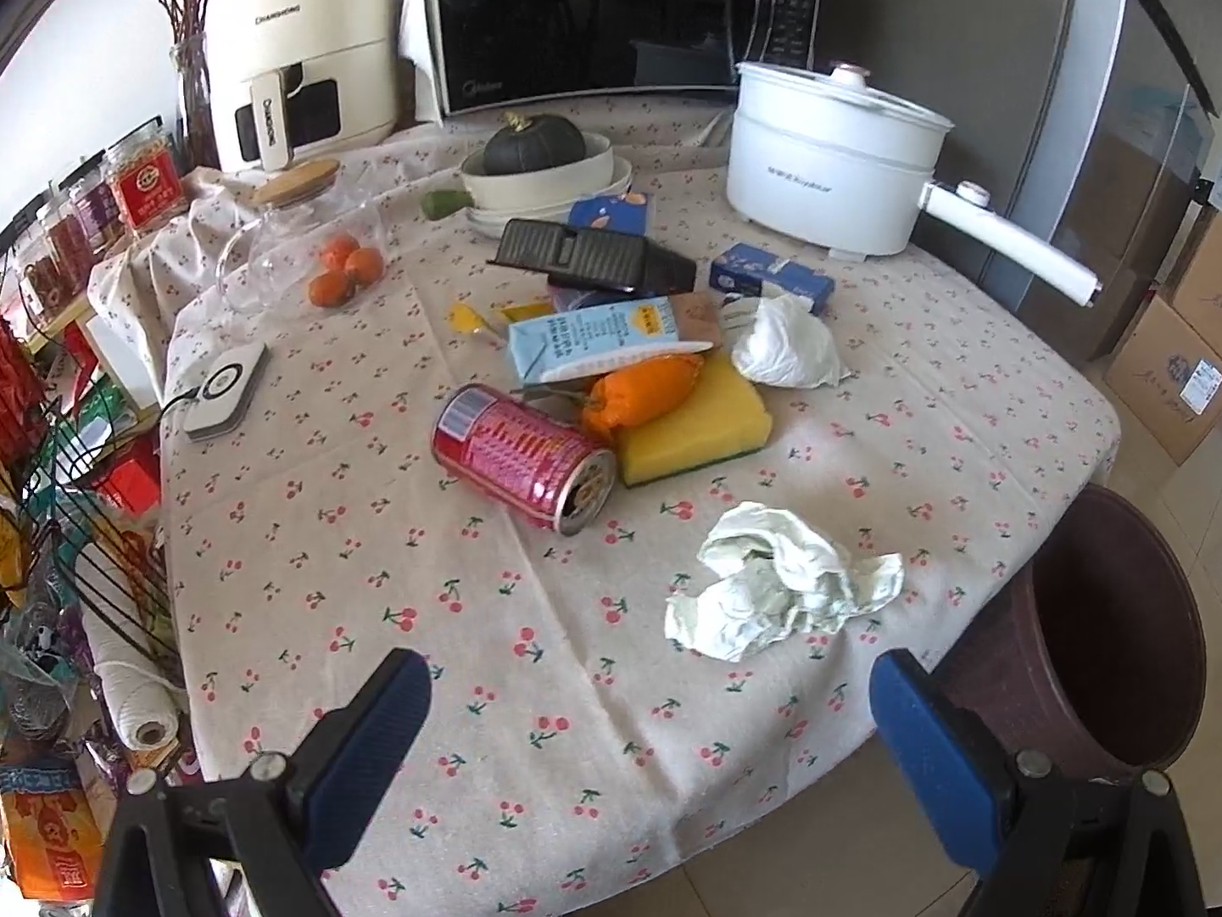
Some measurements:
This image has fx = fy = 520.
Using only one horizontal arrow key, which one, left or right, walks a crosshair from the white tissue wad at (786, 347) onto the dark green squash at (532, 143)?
Left
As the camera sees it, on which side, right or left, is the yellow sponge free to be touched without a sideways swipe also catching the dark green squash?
Right
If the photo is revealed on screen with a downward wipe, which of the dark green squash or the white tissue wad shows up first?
The dark green squash
